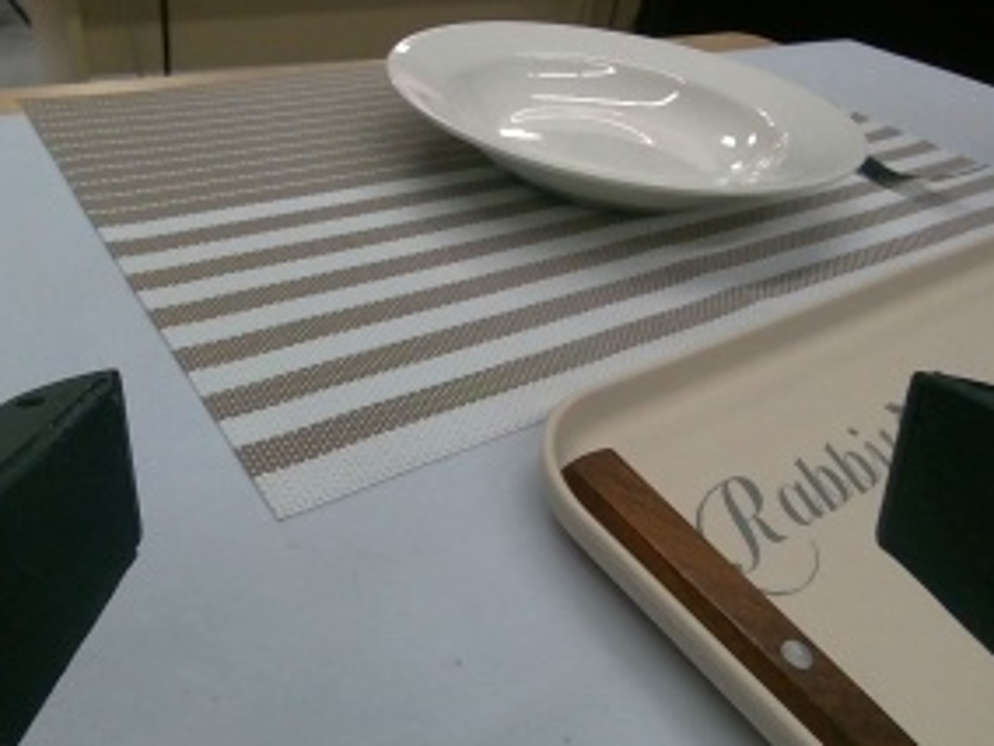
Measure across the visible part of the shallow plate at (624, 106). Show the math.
Real size ≈ 19.4 cm
Edge pixels: (393, 81), (862, 160)
Size in the image = √((862 − 393)² + (160 − 81)²) = 476 px
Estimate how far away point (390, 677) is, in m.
0.149
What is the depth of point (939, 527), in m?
0.087
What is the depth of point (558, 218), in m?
0.314
